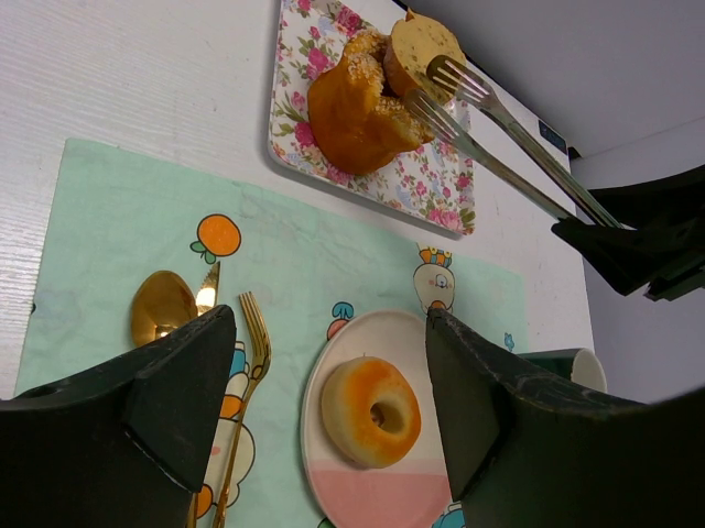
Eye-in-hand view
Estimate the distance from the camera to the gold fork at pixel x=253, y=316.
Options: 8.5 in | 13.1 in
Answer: 13.1 in
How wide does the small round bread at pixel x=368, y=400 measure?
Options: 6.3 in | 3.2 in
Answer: 3.2 in
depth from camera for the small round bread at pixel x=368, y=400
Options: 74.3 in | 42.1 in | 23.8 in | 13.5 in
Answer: 13.5 in
